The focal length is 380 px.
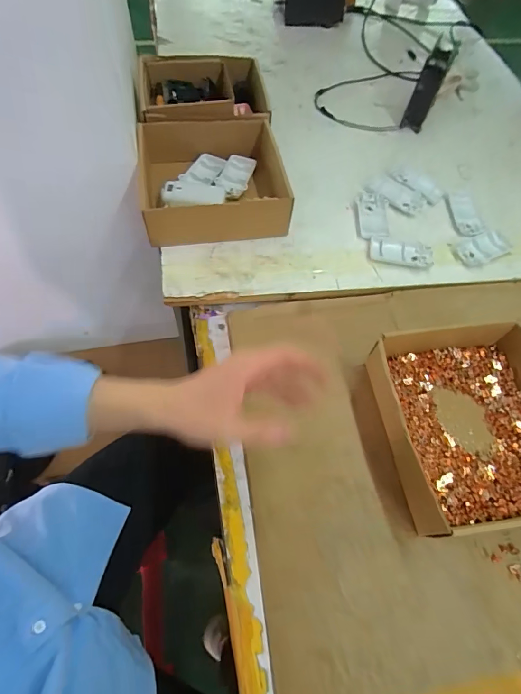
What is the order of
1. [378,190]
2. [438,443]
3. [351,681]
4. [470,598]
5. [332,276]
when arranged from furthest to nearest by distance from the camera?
[378,190] > [332,276] > [438,443] > [470,598] > [351,681]

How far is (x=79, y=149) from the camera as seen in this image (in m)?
0.495

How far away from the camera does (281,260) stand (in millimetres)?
558

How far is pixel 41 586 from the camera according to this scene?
40.8 centimetres

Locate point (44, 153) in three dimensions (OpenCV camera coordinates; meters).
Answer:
(-0.280, -0.251, 0.492)

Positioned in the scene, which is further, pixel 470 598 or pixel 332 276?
pixel 332 276

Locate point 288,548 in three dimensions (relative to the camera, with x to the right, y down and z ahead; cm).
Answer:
(2.8, 20.6, 38.6)

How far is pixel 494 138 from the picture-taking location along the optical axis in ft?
2.390

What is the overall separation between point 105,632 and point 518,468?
502mm

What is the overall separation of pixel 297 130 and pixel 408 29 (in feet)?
1.690

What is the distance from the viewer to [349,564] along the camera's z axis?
376 millimetres

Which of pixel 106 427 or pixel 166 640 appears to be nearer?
pixel 106 427

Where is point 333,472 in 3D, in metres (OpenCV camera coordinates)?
(0.081, 0.141, 0.423)

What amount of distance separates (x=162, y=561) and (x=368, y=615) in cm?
73.9

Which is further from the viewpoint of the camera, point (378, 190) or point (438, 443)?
point (378, 190)

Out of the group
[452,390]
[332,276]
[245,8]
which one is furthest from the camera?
[245,8]

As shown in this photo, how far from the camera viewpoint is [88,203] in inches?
22.94

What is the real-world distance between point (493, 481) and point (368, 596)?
7.10 inches

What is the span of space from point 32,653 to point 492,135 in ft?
3.386

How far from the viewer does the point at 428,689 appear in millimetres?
330

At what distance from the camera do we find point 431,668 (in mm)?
336

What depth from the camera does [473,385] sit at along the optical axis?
470 mm

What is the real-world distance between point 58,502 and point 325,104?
82.5 cm
